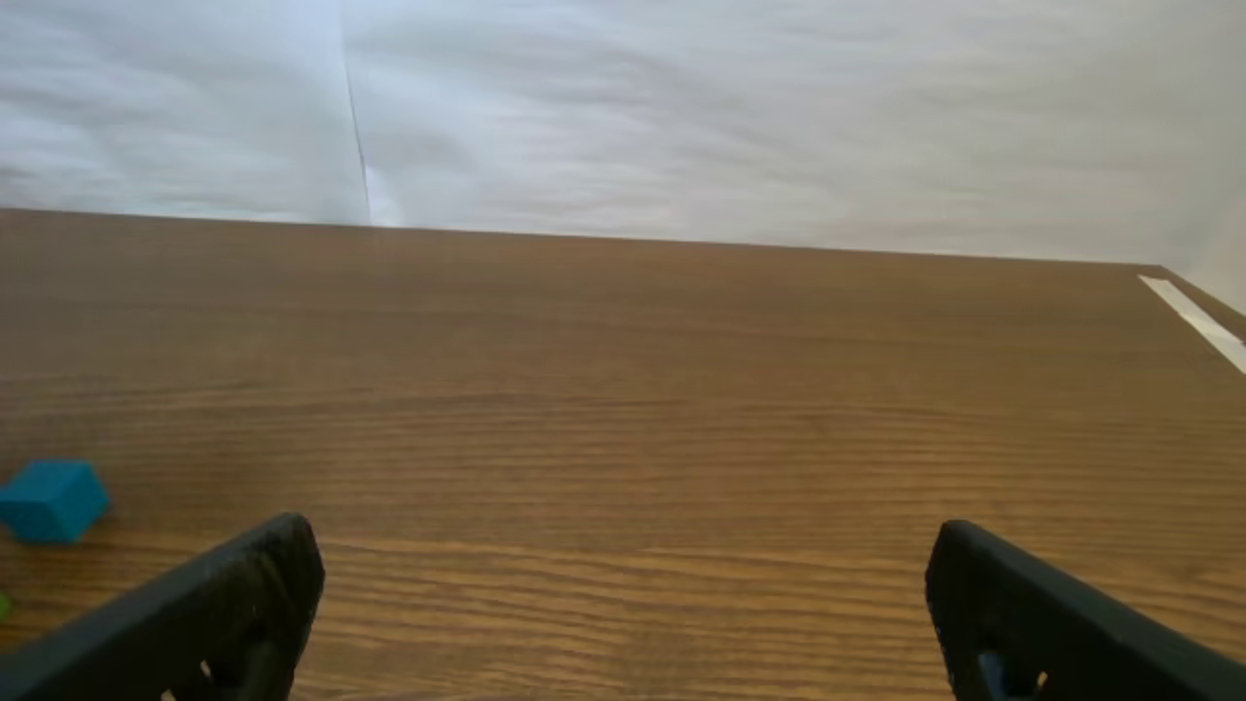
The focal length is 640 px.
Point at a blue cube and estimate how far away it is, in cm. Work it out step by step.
Location: (55, 499)
Endpoints: (54, 460), (54, 542)
Size in the image = 542 − 460 = 82 px
True size ≈ 3.8 cm
Distance from the camera = focal length × true size ÷ size in the image = 640 × 3.8 ÷ 82 = 29.7 cm
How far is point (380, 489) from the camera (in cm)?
34.0
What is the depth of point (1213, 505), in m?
0.36
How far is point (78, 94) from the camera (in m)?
0.57
